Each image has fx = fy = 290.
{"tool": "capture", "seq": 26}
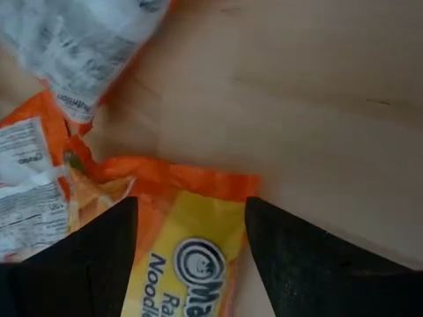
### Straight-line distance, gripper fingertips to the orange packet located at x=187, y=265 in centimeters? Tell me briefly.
4 centimetres in a straight line.

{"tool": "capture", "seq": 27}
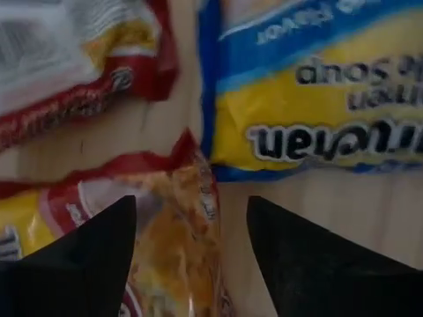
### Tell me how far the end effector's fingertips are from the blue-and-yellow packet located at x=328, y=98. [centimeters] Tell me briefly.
Something like 6 centimetres.

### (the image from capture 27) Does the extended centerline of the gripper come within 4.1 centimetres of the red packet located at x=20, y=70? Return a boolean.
false

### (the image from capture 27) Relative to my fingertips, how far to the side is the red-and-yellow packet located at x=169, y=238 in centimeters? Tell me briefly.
Should be 1 centimetre to the left.

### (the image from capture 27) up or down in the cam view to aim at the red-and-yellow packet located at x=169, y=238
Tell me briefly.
Head down to aim at the red-and-yellow packet located at x=169, y=238.

